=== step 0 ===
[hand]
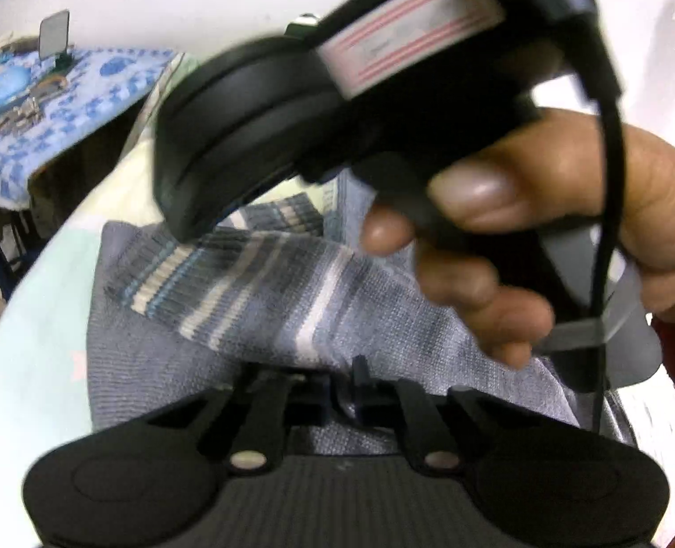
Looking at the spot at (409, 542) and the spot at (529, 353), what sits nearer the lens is the spot at (409, 542).
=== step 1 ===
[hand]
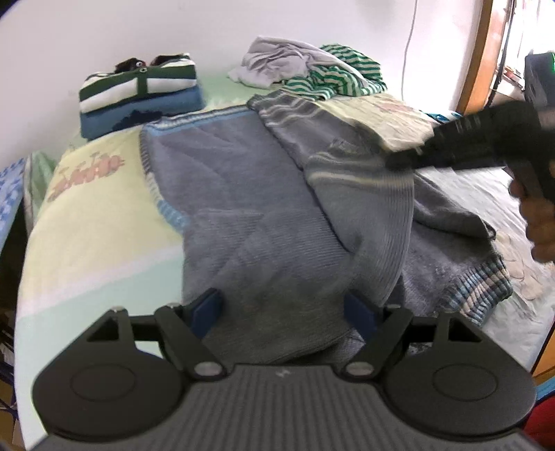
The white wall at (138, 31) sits fifteen inches from the camera.
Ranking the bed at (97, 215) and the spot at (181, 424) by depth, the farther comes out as the bed at (97, 215).
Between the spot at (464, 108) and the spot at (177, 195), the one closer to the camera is the spot at (177, 195).
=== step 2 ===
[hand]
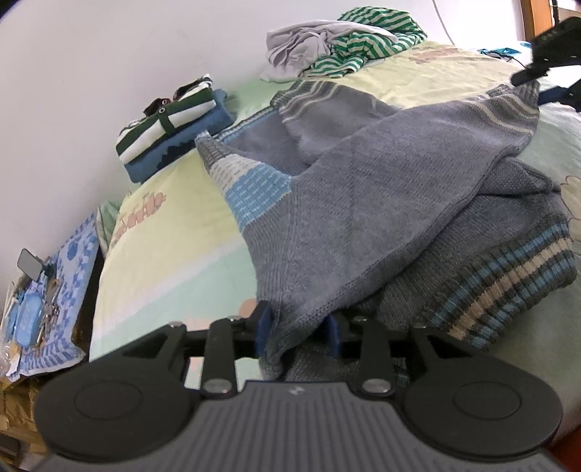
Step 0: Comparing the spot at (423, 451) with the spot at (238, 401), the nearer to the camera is the spot at (423, 451).
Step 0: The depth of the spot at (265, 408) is three inches.
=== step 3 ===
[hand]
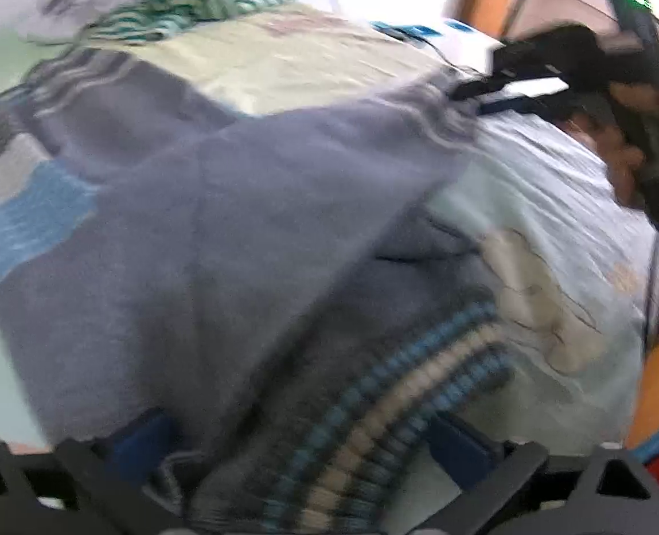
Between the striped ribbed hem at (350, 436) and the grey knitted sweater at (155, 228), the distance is five inches.
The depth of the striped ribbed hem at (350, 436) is five inches.
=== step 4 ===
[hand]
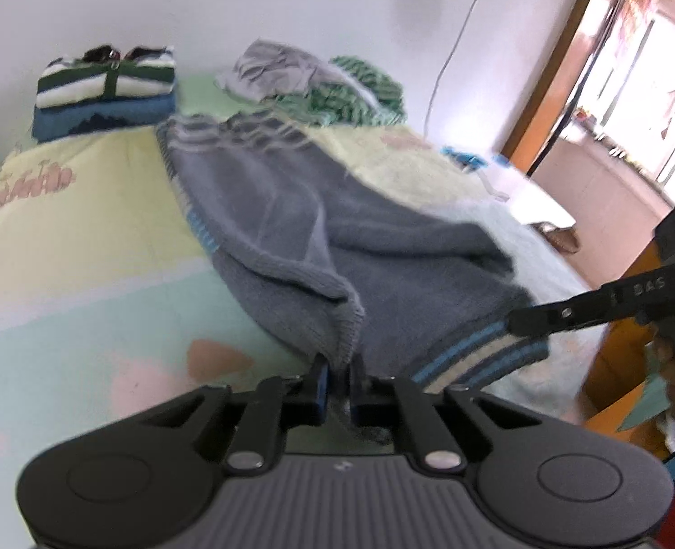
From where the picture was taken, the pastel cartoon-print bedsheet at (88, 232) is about ten inches away.
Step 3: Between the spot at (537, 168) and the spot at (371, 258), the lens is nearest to the spot at (371, 258).
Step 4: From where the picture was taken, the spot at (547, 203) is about forty-four inches away.
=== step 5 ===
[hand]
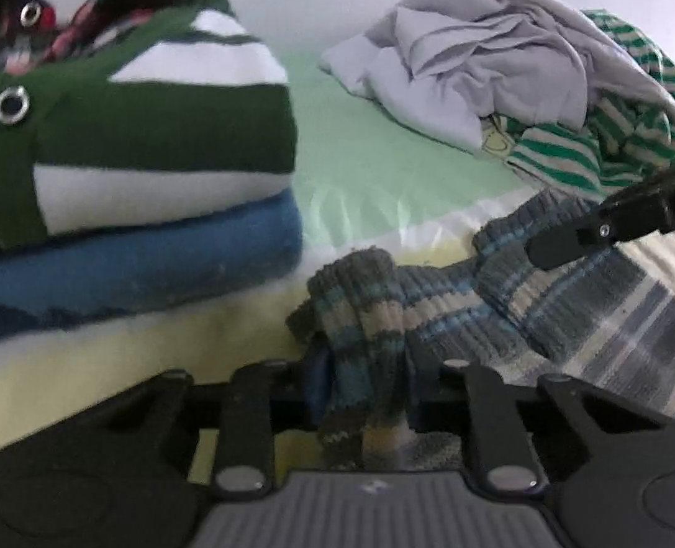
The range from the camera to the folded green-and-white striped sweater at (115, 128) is five inches.
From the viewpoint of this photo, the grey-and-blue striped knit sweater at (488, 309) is eight inches away.
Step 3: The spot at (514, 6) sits fifty-four inches from the camera.
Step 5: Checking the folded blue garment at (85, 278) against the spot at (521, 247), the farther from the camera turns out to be the spot at (521, 247).
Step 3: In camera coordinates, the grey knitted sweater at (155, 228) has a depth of seven inches.
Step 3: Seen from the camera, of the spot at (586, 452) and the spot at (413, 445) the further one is the spot at (586, 452).
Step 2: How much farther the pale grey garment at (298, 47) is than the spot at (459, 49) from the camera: four inches.
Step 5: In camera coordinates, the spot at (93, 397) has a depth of six inches.
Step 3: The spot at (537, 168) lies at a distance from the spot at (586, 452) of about ten inches.
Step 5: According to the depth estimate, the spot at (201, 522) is two inches from the camera.
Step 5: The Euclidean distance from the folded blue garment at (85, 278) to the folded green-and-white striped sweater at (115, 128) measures two inches.
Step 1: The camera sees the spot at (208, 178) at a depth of ten inches.
